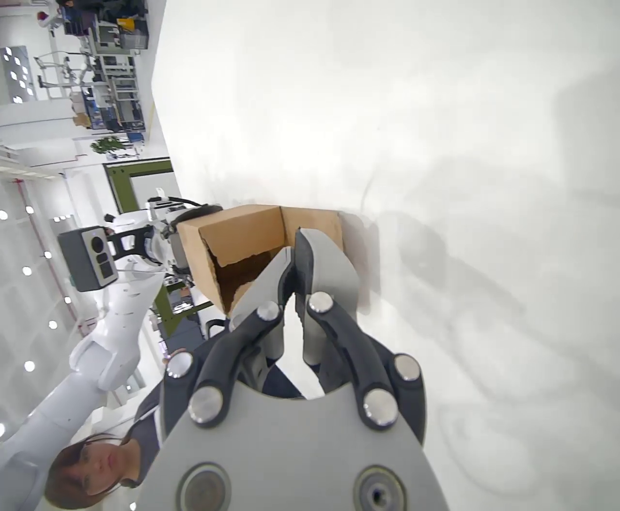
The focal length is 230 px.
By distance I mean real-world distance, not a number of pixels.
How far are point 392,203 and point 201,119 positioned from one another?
33.3 centimetres

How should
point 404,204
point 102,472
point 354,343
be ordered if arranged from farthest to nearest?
point 102,472 > point 404,204 > point 354,343

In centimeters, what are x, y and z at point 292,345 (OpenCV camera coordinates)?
(-1.7, 14.3, 31.7)

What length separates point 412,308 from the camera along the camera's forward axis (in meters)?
0.133

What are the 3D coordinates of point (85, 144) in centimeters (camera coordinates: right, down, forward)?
(-473.0, -210.6, 462.1)

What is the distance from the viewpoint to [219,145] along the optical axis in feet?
1.013

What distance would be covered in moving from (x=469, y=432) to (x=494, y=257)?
0.367 feet

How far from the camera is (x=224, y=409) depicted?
54 millimetres

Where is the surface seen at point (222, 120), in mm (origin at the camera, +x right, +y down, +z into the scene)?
(-101, -151, 279)

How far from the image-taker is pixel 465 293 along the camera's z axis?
10.5 centimetres

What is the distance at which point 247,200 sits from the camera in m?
0.289

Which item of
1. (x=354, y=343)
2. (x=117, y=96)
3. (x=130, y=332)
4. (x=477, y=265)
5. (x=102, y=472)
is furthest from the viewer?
(x=117, y=96)

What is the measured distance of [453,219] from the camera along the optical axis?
100 millimetres

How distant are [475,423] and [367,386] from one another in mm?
117

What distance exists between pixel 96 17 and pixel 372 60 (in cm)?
436.9

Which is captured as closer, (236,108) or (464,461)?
(464,461)

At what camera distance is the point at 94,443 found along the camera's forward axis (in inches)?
24.76

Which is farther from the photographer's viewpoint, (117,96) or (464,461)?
(117,96)

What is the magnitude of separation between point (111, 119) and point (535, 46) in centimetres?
622.8

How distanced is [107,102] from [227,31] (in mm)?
5842

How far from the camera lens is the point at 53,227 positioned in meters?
4.946

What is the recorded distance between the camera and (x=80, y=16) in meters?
2.338

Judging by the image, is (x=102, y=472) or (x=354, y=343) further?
(x=102, y=472)
